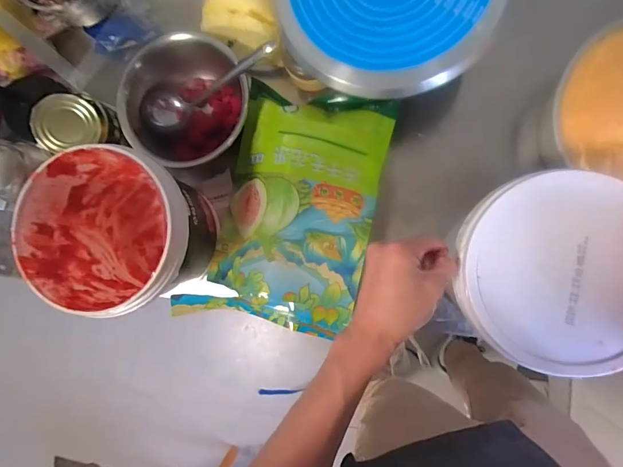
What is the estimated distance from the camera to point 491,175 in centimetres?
61.2

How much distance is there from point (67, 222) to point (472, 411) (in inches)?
30.82

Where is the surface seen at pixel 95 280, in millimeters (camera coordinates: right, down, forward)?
(-309, 68, 546)

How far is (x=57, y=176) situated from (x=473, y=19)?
0.550 m

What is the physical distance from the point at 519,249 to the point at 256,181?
34.5 cm

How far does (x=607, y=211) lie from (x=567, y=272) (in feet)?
0.228

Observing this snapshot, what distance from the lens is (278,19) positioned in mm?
500

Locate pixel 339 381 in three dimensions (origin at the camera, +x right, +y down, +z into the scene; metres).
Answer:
(0.024, 0.129, 0.333)

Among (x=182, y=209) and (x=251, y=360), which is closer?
(x=182, y=209)

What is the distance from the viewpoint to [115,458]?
1.458m

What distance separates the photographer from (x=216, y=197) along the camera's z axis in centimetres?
62.9

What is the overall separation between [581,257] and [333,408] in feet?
0.919

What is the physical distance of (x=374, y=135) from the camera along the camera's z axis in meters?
0.549

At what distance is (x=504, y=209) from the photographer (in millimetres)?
386

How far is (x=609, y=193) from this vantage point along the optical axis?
0.370m

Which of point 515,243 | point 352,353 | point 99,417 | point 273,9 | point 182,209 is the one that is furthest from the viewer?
point 99,417

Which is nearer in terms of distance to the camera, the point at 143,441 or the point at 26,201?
the point at 26,201

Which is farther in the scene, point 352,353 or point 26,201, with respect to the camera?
point 26,201

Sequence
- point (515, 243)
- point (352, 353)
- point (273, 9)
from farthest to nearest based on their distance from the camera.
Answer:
point (273, 9), point (515, 243), point (352, 353)

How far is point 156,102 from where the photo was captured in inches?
24.53

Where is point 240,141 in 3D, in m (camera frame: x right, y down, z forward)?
(-0.112, -0.146, 0.608)

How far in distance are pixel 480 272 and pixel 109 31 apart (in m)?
0.673

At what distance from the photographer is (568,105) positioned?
49.0cm
